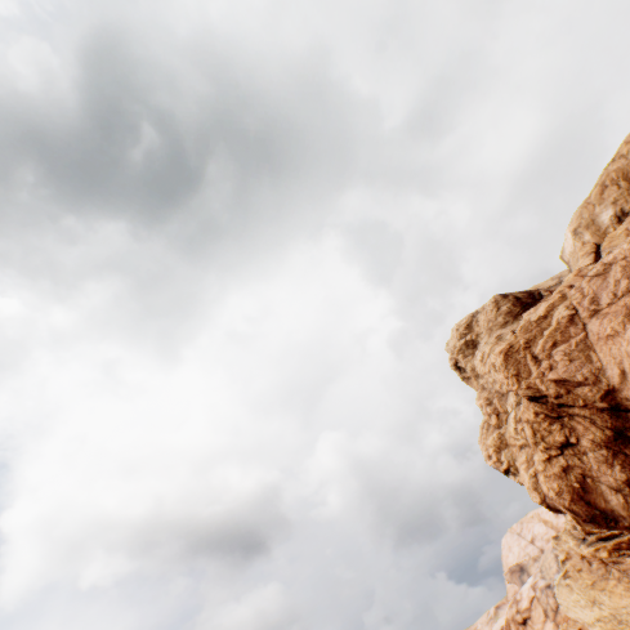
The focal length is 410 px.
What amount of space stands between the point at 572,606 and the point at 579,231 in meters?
65.7

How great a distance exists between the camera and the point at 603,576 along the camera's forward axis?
59.2 m

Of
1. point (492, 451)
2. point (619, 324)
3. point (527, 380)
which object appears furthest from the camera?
point (492, 451)

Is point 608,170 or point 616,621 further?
point 616,621

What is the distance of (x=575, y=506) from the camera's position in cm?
2169

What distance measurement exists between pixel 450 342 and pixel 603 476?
24.8 m

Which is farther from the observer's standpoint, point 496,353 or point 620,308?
point 496,353

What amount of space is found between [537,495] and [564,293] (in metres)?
12.0

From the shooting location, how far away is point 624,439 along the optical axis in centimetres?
1980

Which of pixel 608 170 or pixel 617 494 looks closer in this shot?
pixel 617 494

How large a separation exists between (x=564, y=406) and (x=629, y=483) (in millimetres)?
4354

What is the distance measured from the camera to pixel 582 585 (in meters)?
62.1

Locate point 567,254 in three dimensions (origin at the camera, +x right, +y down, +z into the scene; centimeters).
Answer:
(2145, -482, 3359)

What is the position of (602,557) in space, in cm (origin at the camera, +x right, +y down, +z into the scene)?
(4125, 3380, 5558)

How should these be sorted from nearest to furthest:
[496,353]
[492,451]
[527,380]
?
[527,380], [496,353], [492,451]

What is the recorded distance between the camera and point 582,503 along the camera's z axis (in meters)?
21.4

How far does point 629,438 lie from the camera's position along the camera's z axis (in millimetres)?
19648

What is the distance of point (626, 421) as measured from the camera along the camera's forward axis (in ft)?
64.7

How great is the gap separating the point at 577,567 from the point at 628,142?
6439 centimetres

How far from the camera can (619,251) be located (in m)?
21.1

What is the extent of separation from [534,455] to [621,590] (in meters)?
54.7

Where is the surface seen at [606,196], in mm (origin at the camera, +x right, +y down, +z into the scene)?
(22072, -8575, 30233)

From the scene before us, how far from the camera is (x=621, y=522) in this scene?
2063 centimetres
